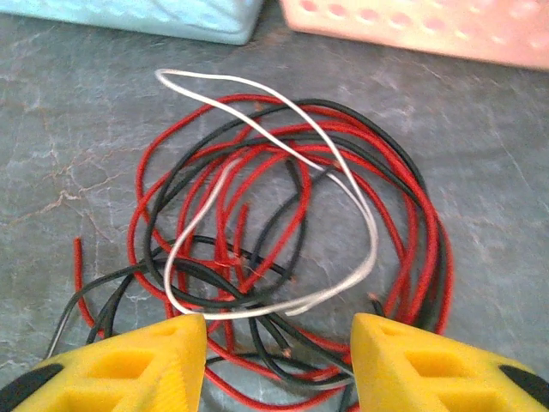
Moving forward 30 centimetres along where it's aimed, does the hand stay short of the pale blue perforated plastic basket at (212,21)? no
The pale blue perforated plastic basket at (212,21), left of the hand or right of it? left
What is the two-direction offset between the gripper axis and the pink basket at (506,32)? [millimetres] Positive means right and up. 96, 76
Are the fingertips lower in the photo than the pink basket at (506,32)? yes
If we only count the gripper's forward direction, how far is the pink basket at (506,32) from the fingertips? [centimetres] 8.9
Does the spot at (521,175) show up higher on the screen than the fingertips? yes
